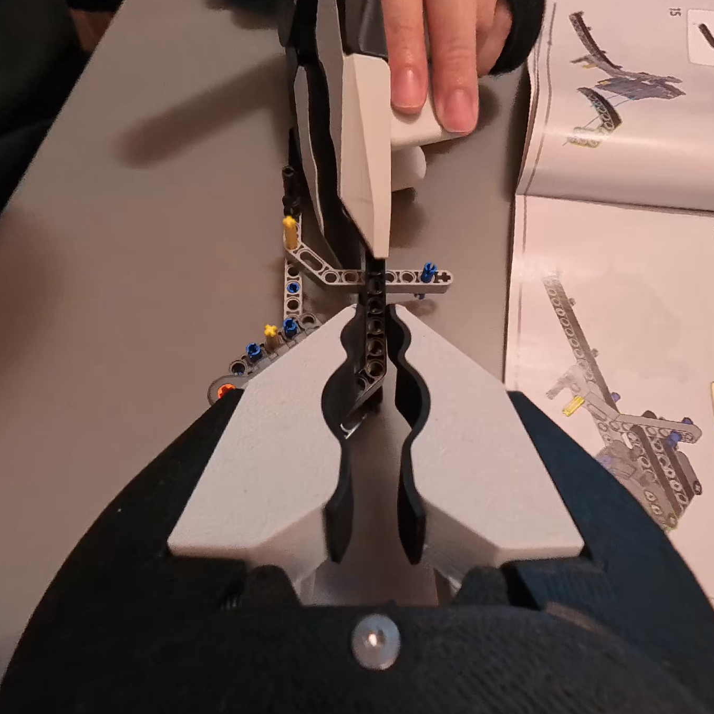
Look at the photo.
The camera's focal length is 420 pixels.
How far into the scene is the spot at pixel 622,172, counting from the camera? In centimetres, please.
~19.0 cm
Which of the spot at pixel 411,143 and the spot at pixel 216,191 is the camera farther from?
The spot at pixel 216,191
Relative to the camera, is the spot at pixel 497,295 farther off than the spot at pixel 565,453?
Yes
